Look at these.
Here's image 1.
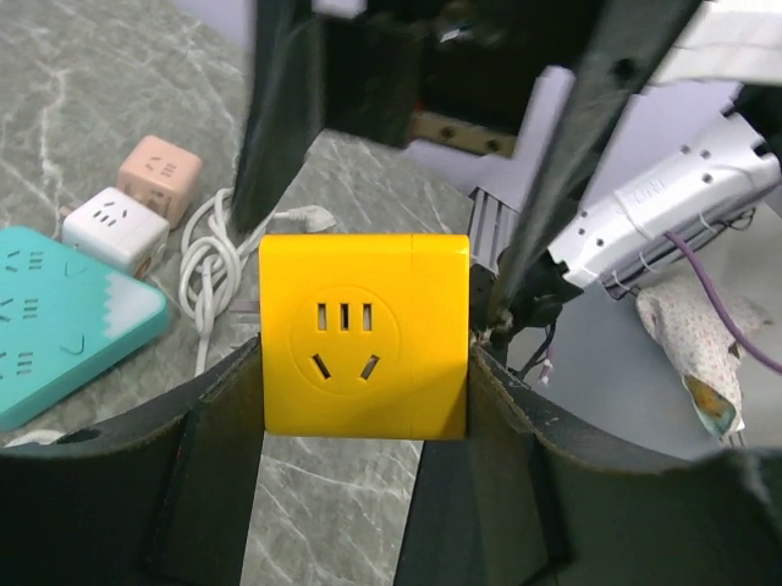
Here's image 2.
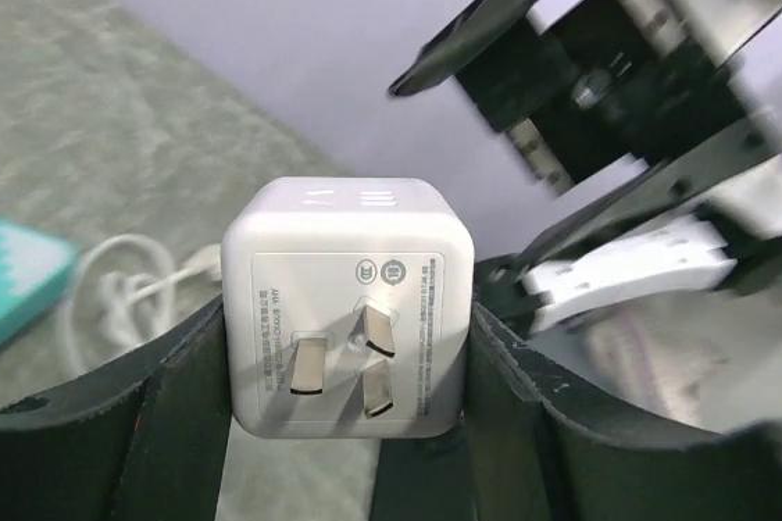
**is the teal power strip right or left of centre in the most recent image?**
left

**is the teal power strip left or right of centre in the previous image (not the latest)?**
left

